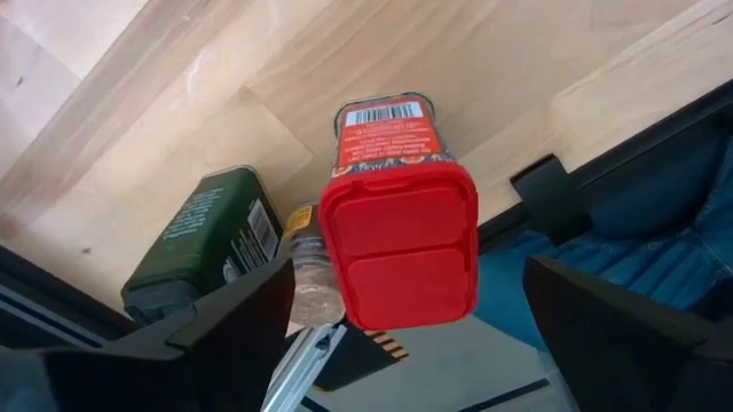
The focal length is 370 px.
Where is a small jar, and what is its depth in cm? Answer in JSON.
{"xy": [306, 280], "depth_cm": 15.5}
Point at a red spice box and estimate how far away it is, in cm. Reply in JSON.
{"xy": [400, 245], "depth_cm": 11.7}
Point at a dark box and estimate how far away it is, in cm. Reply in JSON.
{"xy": [201, 242], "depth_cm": 14.0}
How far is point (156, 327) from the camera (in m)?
0.063
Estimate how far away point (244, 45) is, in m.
0.159
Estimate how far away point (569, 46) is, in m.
0.161
